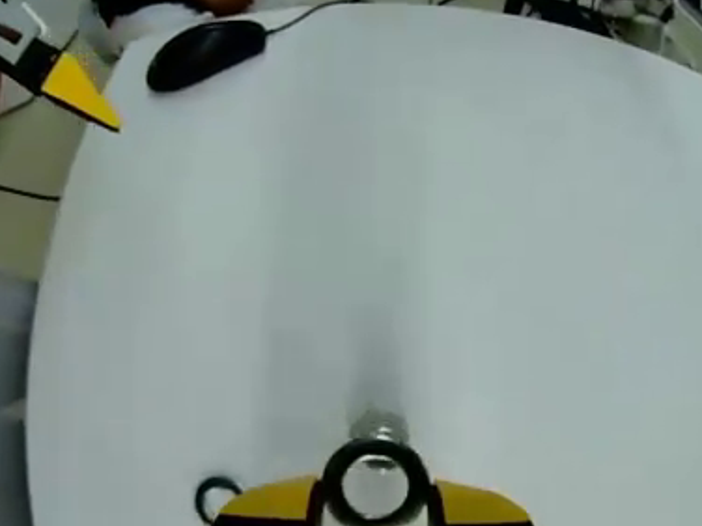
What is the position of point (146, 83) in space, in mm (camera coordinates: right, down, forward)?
(-189, -174, 310)

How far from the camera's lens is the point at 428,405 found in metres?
0.202

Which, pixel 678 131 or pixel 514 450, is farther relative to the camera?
pixel 678 131

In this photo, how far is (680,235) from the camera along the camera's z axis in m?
0.238

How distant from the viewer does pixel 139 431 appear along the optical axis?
7.88 inches

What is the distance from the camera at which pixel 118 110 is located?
0.299 metres

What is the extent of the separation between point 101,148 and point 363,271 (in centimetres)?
25.1

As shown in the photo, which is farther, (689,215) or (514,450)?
(689,215)

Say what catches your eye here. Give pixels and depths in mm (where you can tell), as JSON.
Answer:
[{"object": "ring washer", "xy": [370, 485]}, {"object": "black mouse", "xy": [210, 47], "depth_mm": 283}, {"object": "large bolt", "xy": [378, 426], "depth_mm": 185}]

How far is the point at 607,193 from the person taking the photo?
0.251 meters

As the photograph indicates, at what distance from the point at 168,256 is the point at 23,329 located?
15.1 centimetres

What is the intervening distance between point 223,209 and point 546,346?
0.722ft

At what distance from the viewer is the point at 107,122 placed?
5.93 inches

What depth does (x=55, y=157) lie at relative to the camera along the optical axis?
43.63 inches

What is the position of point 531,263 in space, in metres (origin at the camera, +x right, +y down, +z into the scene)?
(0.112, -0.002, 0.231)

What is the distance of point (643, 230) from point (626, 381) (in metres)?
0.117

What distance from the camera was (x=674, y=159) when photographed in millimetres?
266

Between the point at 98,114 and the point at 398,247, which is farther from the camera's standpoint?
the point at 398,247
